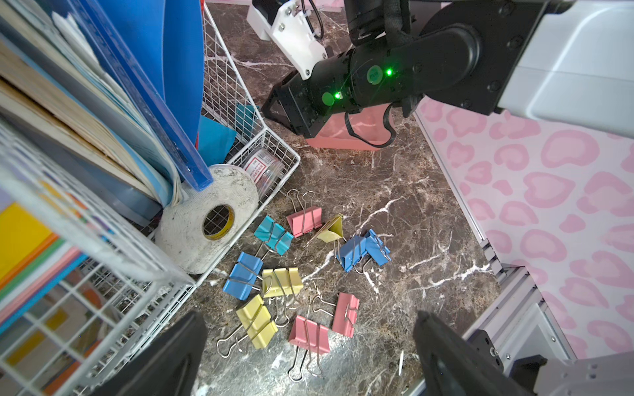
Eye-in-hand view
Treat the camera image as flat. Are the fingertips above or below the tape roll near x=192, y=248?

below

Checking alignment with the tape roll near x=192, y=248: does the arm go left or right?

left

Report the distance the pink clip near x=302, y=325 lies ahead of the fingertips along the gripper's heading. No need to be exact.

about 5 inches

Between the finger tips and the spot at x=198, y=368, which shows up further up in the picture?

the finger tips

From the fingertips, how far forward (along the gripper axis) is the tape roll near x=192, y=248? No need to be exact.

about 5 inches

